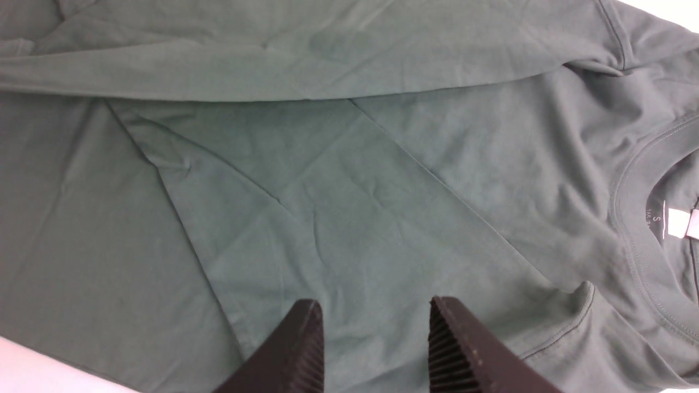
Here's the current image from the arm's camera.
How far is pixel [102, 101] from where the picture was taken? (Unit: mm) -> About 419 millimetres from the camera.
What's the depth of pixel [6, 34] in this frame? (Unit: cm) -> Estimated at 44.1 centimetres.
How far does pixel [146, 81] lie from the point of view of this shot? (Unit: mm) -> Roughly 415 millimetres.
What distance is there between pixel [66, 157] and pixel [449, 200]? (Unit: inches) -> They're about 12.3 inches apart.
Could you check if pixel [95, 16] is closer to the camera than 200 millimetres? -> Nope.
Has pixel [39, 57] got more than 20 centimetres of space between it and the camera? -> Yep.
